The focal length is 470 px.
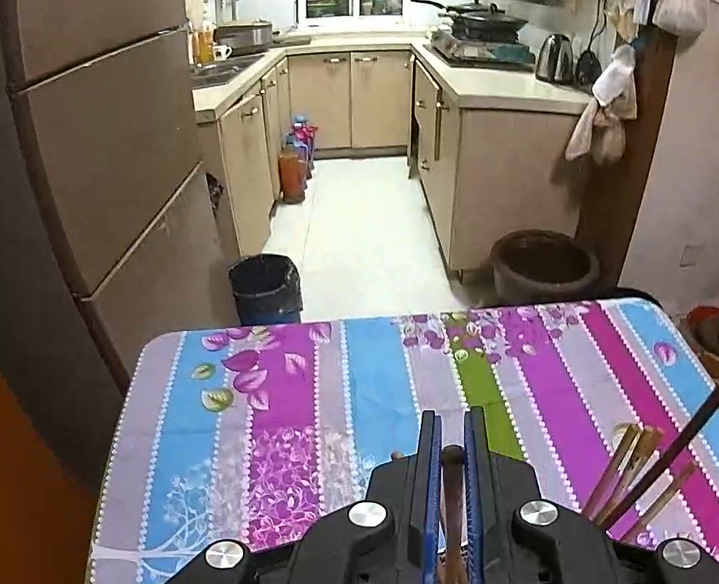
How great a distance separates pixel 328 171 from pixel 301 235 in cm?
82.0

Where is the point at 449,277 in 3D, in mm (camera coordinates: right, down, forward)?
(384, -64, 1980)

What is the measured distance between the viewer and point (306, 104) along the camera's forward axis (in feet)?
9.369

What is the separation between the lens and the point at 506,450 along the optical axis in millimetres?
464

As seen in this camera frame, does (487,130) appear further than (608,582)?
Yes

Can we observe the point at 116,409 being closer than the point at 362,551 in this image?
No

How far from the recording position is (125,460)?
0.479m

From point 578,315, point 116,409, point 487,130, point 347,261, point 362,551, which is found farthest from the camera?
point 347,261

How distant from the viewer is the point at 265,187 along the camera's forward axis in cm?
219.7

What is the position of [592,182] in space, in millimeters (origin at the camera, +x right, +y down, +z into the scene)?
(863, -421, 1561)

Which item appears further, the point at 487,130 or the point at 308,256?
the point at 308,256

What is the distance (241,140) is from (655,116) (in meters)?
1.489

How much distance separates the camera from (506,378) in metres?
0.545

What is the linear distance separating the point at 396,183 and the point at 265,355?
2.315 m

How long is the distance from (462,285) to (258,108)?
1.214 m

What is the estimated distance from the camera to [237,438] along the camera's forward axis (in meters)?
0.503

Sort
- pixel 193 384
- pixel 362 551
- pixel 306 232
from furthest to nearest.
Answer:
pixel 306 232 > pixel 193 384 > pixel 362 551

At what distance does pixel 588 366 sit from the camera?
548 millimetres

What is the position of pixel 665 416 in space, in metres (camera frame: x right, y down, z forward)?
(0.368, 0.155, 0.466)

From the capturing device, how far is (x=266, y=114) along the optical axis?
2.163 m

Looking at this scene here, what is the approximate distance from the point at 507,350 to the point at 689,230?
4.349 ft

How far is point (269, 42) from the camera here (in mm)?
2584

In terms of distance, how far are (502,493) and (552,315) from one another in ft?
1.958
